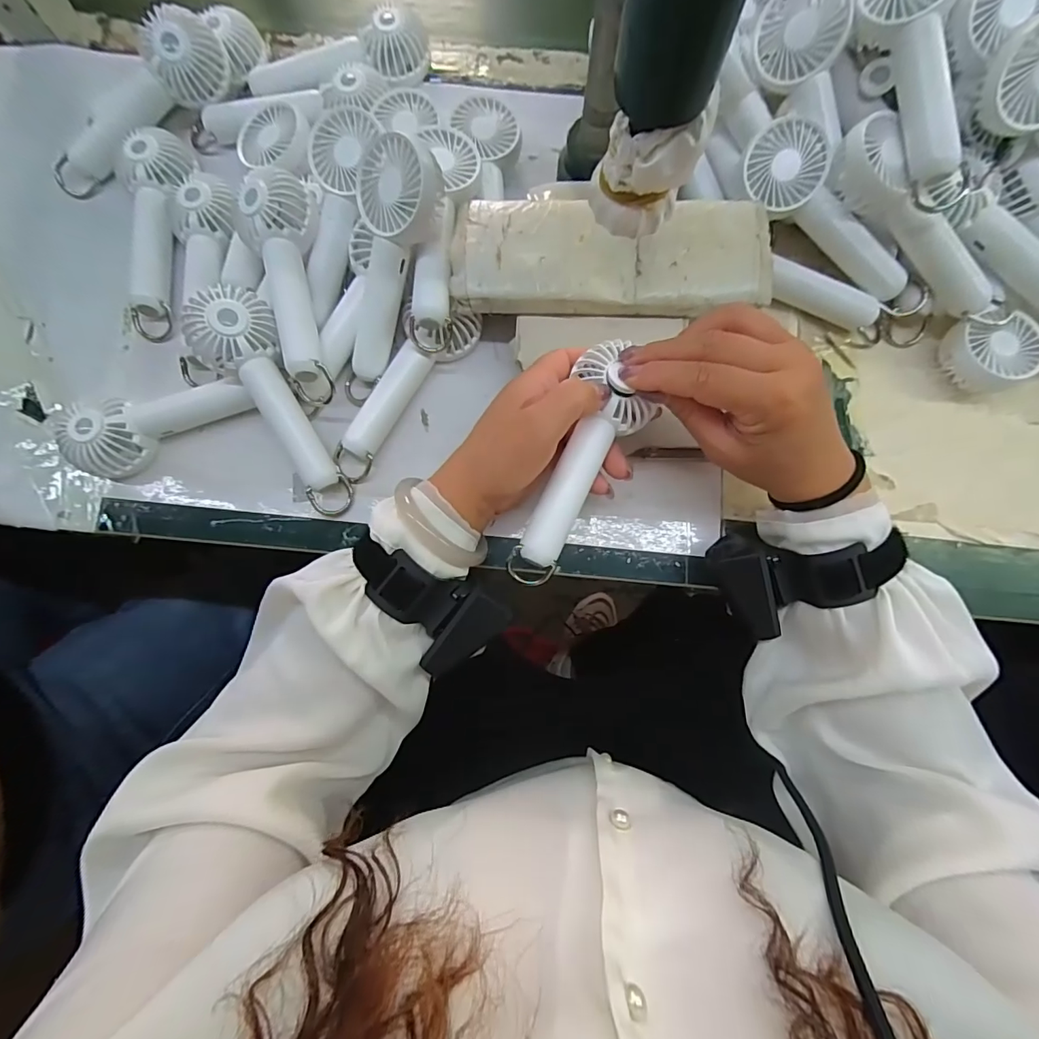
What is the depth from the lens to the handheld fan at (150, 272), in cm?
36.3
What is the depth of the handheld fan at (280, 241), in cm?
32.6
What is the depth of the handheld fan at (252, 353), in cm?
32.8
